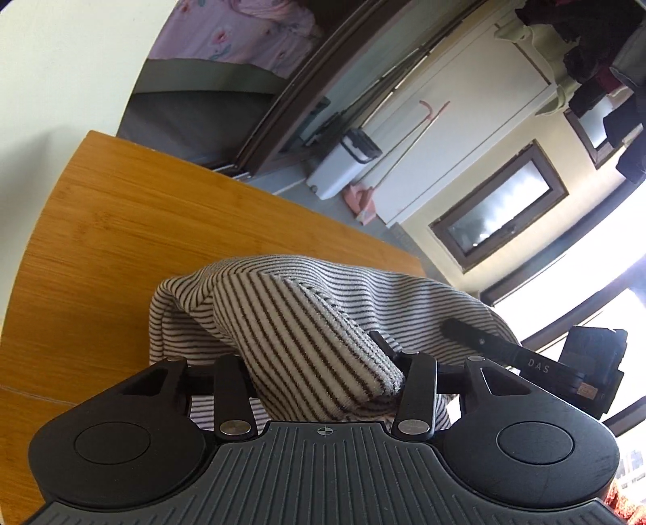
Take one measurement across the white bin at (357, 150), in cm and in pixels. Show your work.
Actual size ≈ 18.3 cm
Opposite edges: (330, 152), (354, 178)
Size in the image = √((354 - 330)² + (178 - 152)²) = 35 px
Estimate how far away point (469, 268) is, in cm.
192.5
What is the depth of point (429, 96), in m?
1.482
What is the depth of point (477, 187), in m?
1.691
